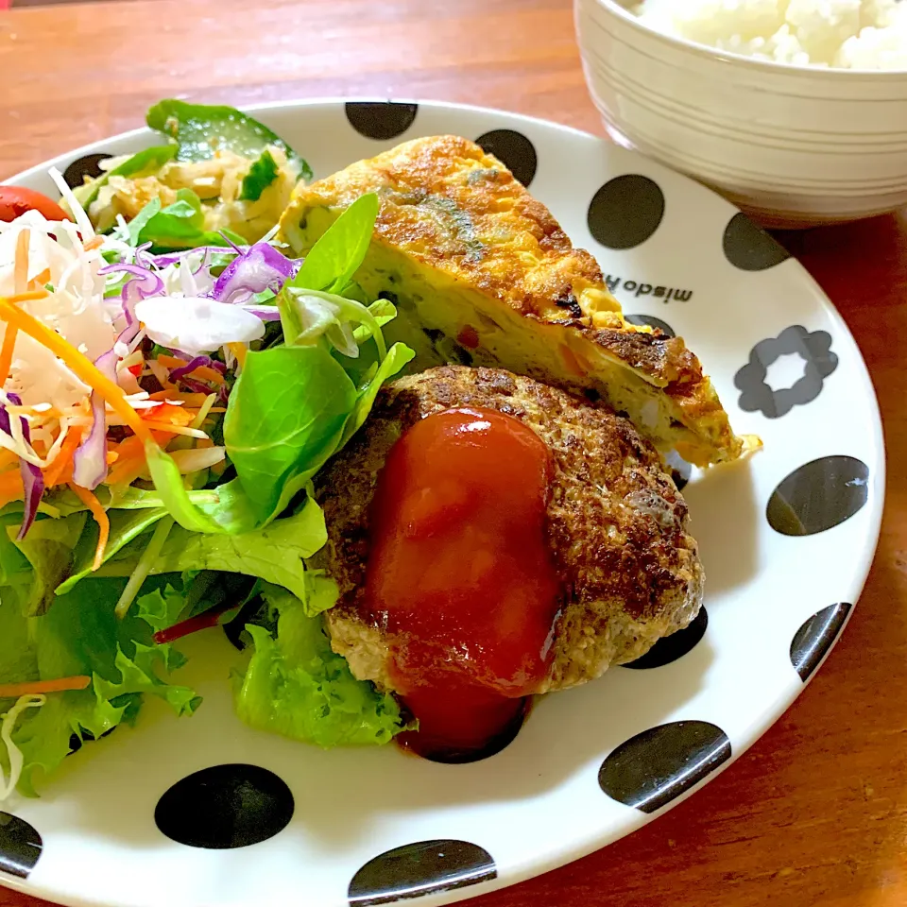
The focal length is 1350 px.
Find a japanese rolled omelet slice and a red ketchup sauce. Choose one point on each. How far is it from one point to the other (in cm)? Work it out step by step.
Japanese rolled omelet slice: pixel (510, 290), depth ≈ 33.0 cm
Red ketchup sauce: pixel (465, 576), depth ≈ 27.9 cm
Difference across the image ≈ 6.6 cm
Depth difference = 33.0 - 27.9 = 5.1 cm
Straight-line distance = √(difference across the image² + depth difference²) = √(6.6² + 5.1²) = 8.3 cm
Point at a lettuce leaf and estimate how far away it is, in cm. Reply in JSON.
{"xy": [230, 551], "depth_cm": 29.4}
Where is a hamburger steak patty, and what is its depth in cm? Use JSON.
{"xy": [583, 521], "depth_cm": 29.0}
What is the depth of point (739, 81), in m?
0.358
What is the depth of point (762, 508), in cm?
32.2
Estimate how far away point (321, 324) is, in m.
0.292
